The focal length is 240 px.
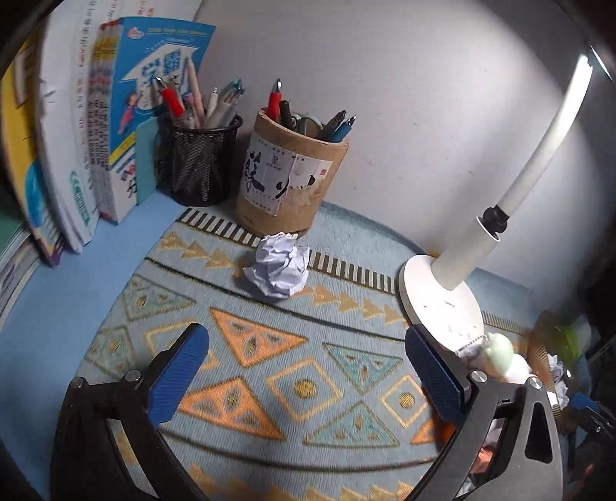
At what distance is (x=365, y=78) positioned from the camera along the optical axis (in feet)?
0.672

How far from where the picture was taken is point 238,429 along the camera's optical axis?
12.7cm

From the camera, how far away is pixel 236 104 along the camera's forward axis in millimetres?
193

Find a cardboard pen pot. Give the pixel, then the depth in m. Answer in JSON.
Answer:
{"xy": [288, 177], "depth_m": 0.206}

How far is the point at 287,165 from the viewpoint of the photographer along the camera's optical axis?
197 millimetres

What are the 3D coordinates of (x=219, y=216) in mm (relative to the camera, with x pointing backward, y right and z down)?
(-259, -100, -48)

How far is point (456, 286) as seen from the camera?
0.285 metres

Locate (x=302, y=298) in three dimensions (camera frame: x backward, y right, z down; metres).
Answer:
(-0.224, -0.003, 0.039)

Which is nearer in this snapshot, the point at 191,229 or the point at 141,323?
the point at 141,323

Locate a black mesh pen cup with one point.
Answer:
[202,162]

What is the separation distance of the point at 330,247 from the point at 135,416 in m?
0.262

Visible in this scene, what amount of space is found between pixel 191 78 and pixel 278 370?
0.288 meters

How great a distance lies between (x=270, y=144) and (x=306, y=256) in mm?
106

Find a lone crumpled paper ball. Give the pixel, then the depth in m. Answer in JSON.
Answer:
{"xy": [279, 266], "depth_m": 0.191}

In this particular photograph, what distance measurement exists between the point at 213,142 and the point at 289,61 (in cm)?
13.0

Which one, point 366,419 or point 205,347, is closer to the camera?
point 205,347

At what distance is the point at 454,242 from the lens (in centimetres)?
27.0

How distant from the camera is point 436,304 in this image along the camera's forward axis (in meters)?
0.257

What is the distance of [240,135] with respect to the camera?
0.275m

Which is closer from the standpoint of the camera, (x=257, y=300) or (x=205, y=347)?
(x=205, y=347)
